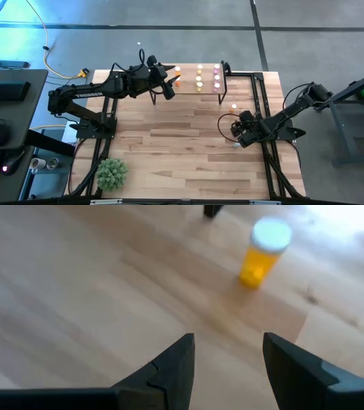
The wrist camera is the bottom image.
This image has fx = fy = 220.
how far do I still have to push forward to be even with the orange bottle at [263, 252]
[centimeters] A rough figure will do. 5
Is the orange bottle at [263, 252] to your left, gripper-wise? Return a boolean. False
